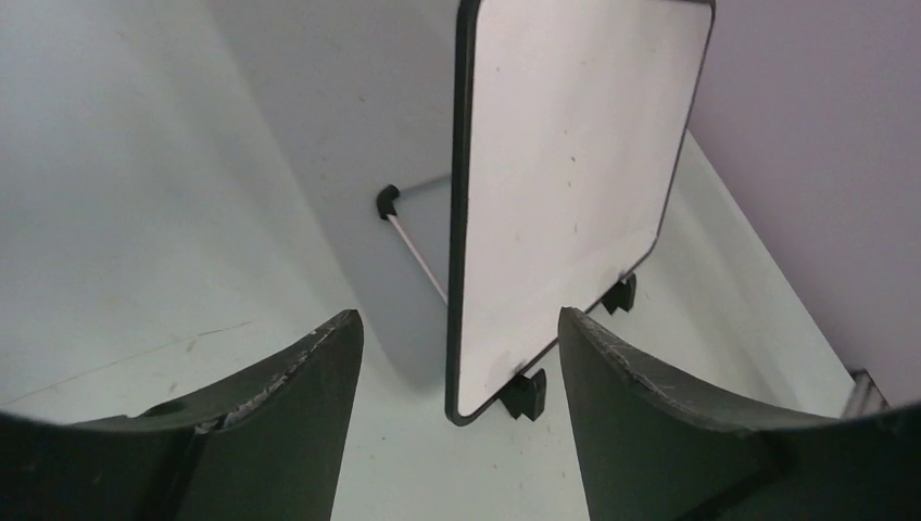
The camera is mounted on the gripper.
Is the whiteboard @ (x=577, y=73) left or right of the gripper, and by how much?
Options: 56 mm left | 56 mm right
56 mm right
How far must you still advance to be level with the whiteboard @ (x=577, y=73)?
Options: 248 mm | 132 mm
132 mm
